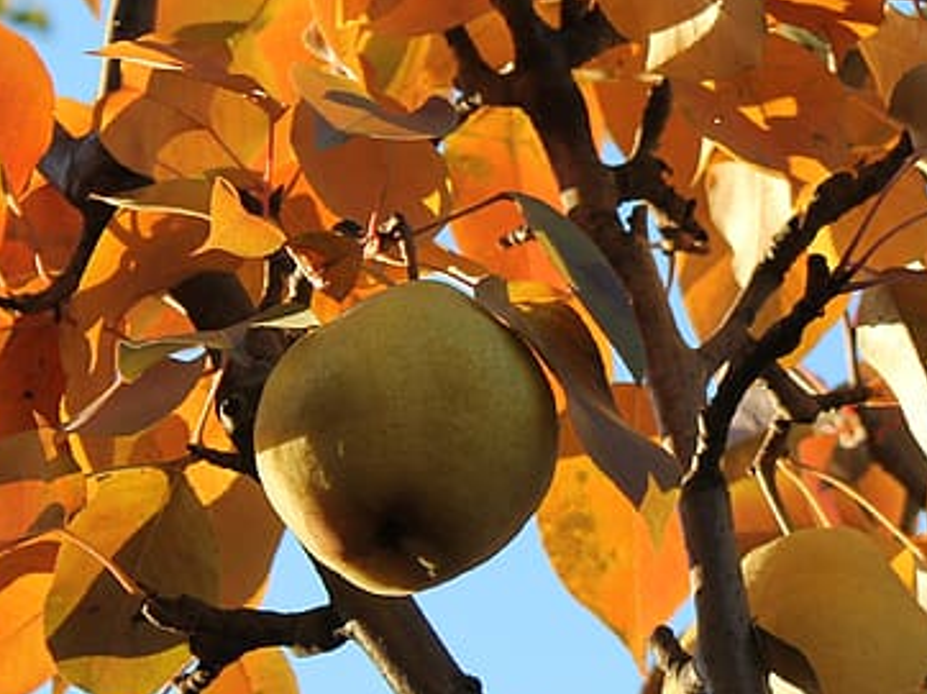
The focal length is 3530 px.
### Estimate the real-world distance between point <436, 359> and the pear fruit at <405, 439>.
About 0.8 in

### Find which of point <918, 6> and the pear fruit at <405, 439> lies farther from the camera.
Point <918, 6>

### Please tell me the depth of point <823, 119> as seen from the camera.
About 34.4 in

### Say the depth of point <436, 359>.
About 30.4 in

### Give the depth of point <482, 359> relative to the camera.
About 30.6 in

